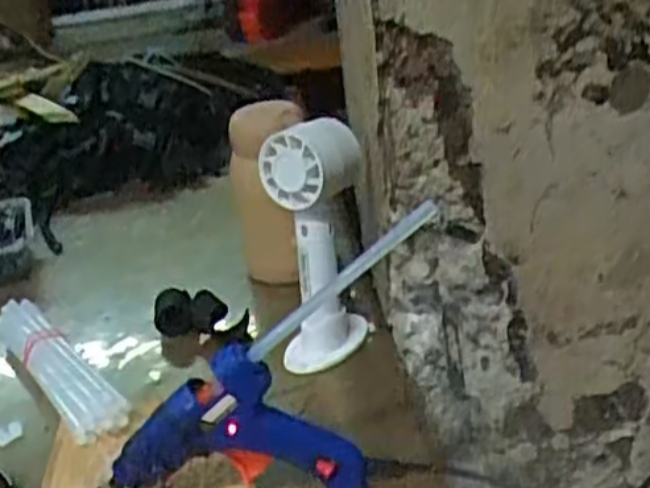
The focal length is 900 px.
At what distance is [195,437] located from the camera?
0.474 m

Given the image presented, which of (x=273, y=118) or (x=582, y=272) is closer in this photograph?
(x=582, y=272)

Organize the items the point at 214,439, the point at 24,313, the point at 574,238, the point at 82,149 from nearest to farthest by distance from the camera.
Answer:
the point at 214,439
the point at 574,238
the point at 24,313
the point at 82,149

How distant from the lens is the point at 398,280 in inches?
24.34

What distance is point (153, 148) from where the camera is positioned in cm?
105.9

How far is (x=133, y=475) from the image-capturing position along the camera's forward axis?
0.492 metres

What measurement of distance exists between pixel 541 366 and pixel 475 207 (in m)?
0.119

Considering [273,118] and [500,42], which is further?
[273,118]

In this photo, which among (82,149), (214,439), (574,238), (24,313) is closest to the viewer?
(214,439)

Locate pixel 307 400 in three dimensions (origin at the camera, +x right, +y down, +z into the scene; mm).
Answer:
(-12, 106, 610)

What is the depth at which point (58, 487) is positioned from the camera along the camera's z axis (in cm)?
52.7

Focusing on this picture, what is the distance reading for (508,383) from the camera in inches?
22.50

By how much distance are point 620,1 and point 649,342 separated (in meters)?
0.214

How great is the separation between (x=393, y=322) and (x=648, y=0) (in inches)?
11.20

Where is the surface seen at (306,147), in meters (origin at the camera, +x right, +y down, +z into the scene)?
(-0.012, -0.062, 0.575)

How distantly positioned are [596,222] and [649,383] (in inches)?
4.96

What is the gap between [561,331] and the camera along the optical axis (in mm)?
555

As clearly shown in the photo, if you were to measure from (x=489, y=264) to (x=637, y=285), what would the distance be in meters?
0.096

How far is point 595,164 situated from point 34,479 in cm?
37.9

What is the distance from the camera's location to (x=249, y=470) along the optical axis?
486 millimetres

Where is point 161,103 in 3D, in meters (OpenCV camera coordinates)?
(-0.198, -0.170, 1.083)

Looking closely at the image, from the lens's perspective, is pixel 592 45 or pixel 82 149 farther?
pixel 82 149

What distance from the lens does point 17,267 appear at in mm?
784
